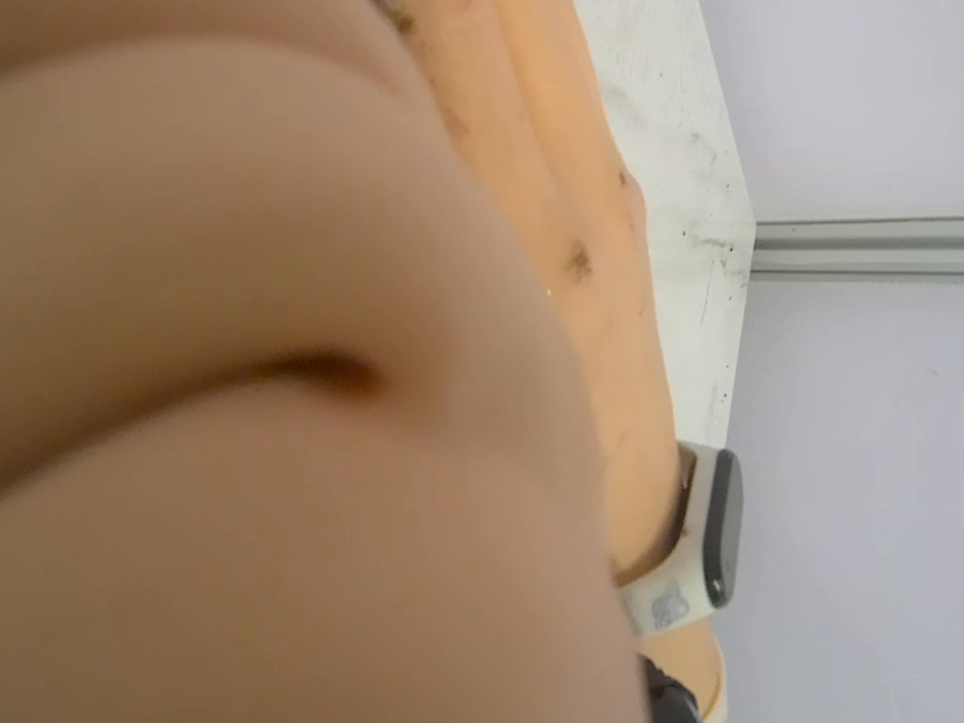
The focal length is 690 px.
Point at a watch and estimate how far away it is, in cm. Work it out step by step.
Location: (681, 589)
Endpoints: (659, 633), (732, 453)
Span in pixels = √((732 − 659)² + (633 − 453)²) = 194 px
Physical span ≈ 4.7 cm
Depth = focal length × physical span ÷ span in pixels = 690 × 4.7 ÷ 194 = 16.7 cm
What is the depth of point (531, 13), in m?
0.12
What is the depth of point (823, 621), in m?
0.44
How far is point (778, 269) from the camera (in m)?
0.52
